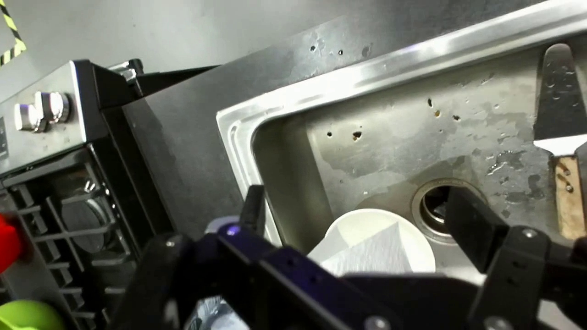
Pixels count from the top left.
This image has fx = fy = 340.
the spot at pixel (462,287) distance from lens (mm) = 93
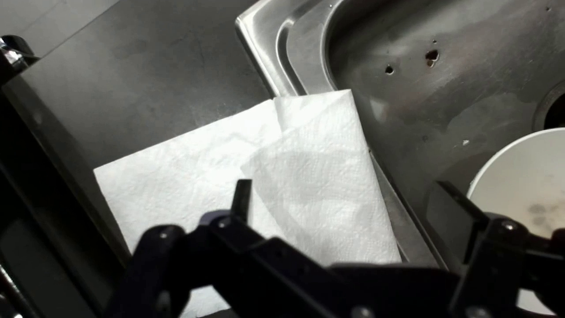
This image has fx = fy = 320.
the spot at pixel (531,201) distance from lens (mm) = 341
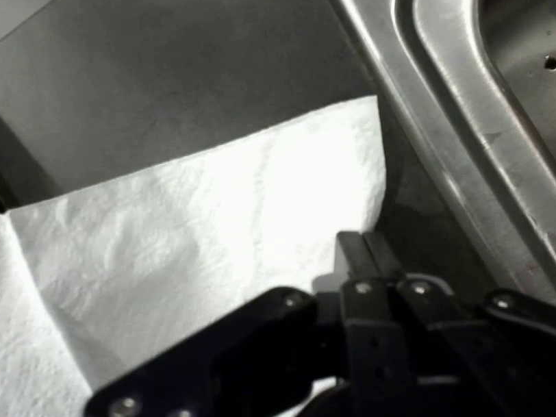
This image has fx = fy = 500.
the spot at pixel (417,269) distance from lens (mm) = 228
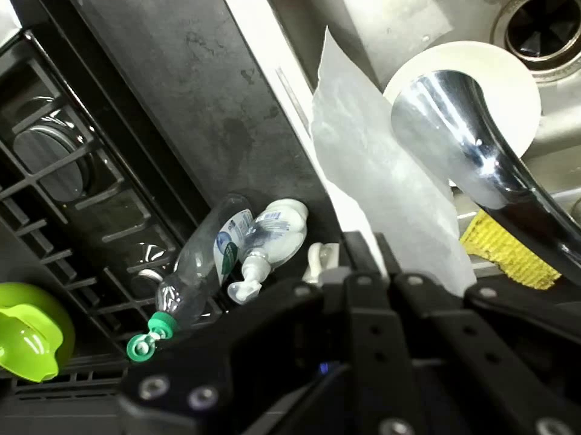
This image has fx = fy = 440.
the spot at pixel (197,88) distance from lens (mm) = 541
